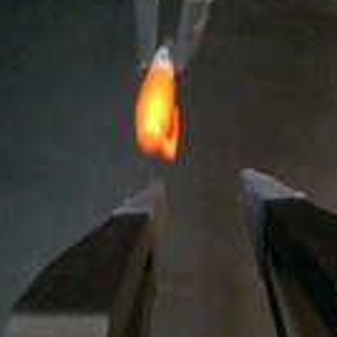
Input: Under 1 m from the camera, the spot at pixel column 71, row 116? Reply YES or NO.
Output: YES.
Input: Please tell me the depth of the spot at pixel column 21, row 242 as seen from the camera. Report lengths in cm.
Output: Its depth is about 34.8 cm.
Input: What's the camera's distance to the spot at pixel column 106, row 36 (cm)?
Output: The depth is 48.7 cm.
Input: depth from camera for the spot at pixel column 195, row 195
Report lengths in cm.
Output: Maybe 39.1 cm.
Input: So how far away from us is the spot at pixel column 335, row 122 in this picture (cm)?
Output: About 46.6 cm.
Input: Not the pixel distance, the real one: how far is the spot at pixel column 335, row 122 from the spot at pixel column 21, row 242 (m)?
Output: The distance is about 0.361 m.
